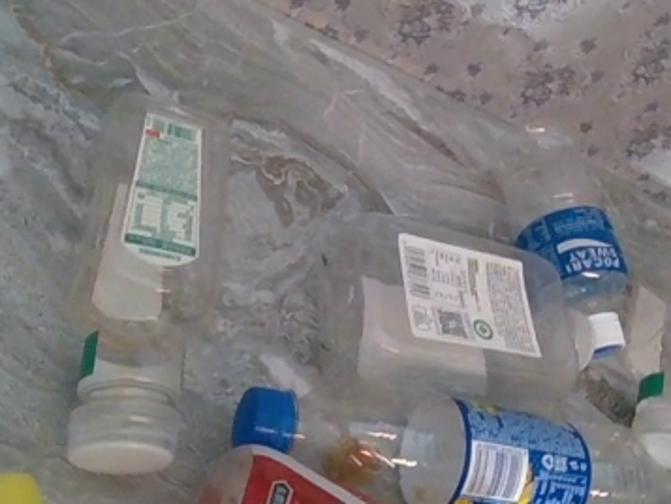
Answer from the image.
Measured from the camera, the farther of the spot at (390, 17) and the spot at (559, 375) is the spot at (390, 17).
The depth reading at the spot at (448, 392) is 36 cm.
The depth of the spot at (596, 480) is 37 cm.
